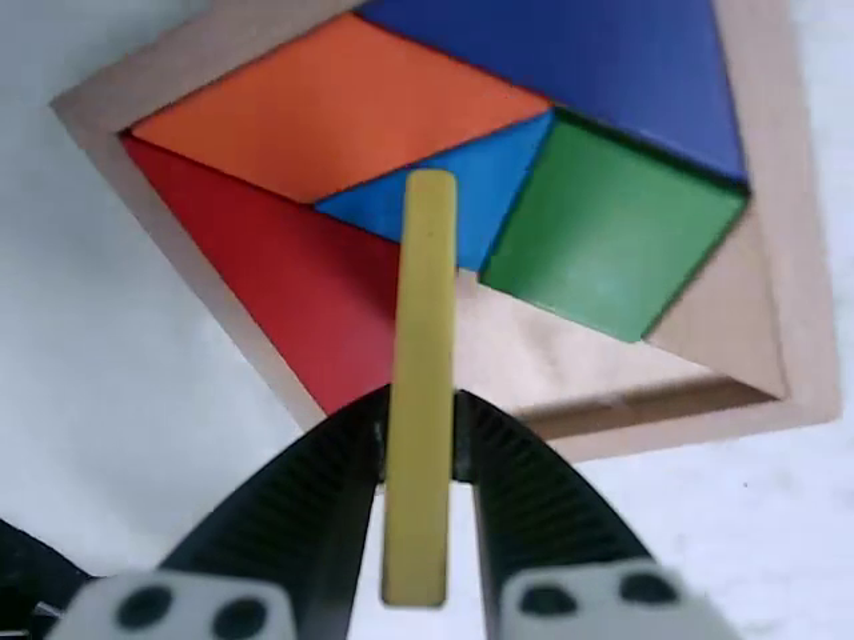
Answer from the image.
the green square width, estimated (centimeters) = 3.8
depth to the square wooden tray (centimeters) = 13.0
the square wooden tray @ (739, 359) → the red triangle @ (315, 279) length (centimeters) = 9.5
